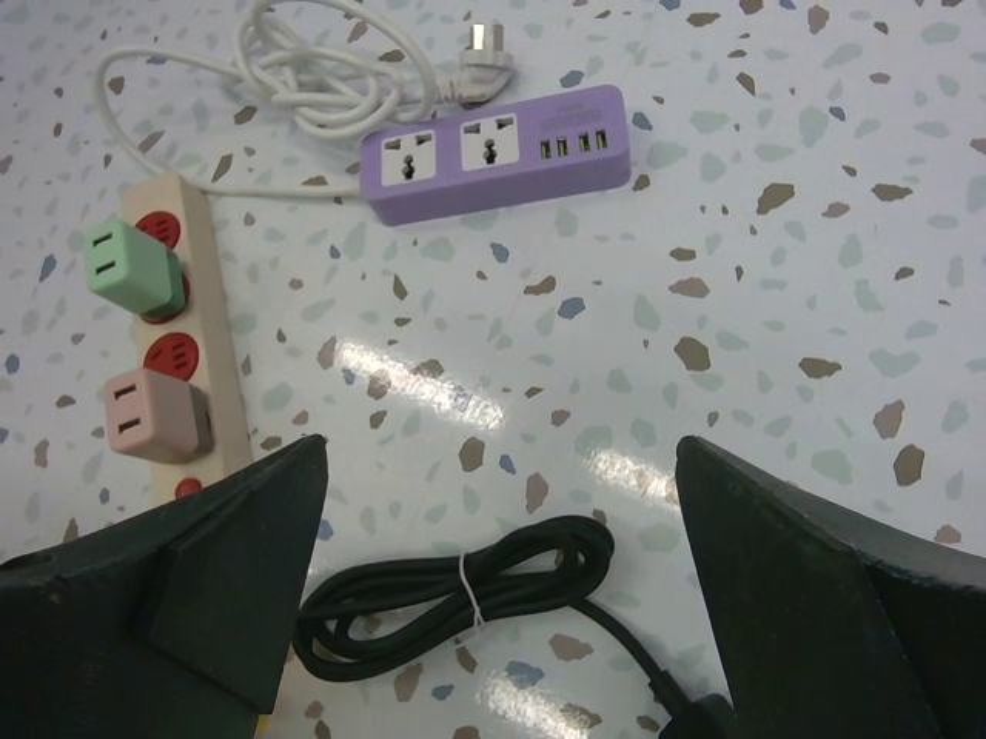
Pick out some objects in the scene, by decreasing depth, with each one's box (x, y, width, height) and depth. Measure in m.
1. beige power strip: [122, 172, 131, 333], 0.351 m
2. purple power strip: [361, 85, 271, 140], 0.337 m
3. black coiled cable: [293, 516, 394, 200], 0.303 m
4. pink plug adapter: [105, 368, 108, 95], 0.283 m

